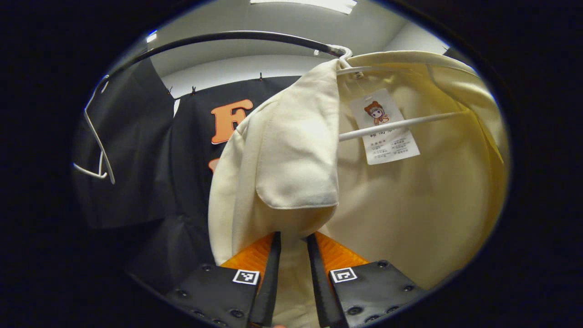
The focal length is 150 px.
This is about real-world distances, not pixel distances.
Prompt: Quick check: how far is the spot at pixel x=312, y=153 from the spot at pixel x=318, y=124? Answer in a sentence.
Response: distance from the spot at pixel x=312, y=153 to the spot at pixel x=318, y=124 is roughly 3 cm

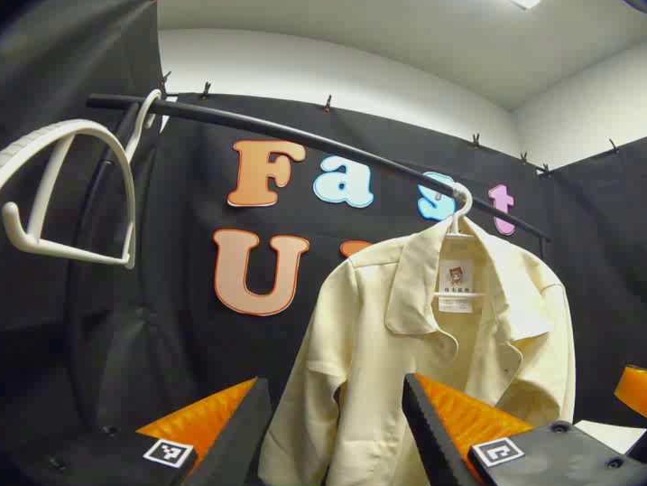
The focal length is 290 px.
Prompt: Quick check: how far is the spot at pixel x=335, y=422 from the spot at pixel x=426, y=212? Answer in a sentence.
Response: distance from the spot at pixel x=335, y=422 to the spot at pixel x=426, y=212 is roughly 87 cm

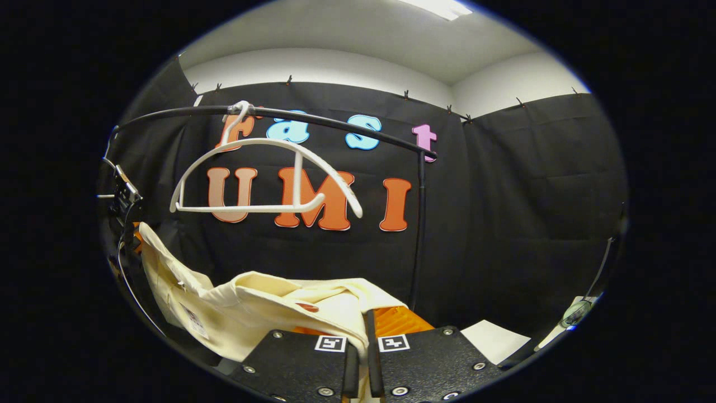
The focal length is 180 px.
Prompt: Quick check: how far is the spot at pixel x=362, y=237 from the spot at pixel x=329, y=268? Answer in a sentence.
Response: distance from the spot at pixel x=362, y=237 to the spot at pixel x=329, y=268 is roughly 25 cm

